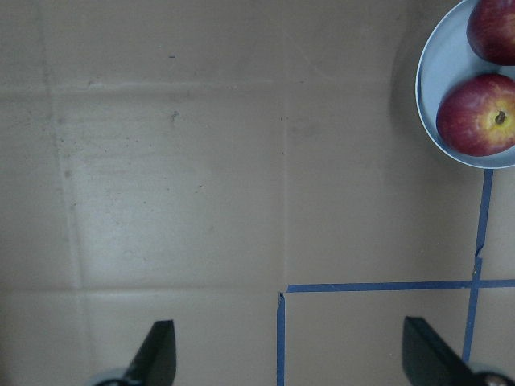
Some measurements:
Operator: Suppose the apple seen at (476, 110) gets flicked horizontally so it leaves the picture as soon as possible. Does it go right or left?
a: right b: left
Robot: a
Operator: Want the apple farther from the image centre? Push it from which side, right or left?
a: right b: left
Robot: b
